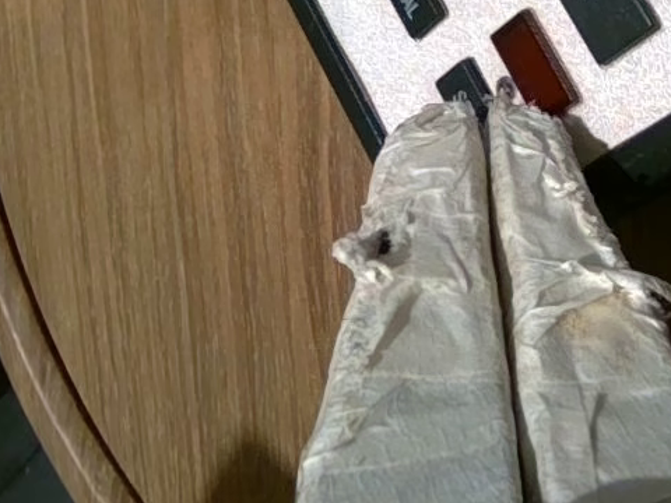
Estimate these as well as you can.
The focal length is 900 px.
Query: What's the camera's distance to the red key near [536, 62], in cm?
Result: 12
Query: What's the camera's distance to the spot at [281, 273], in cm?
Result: 21
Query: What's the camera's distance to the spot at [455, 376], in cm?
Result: 8
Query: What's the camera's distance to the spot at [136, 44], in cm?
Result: 23
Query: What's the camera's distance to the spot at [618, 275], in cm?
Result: 9
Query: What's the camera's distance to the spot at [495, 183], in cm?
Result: 10
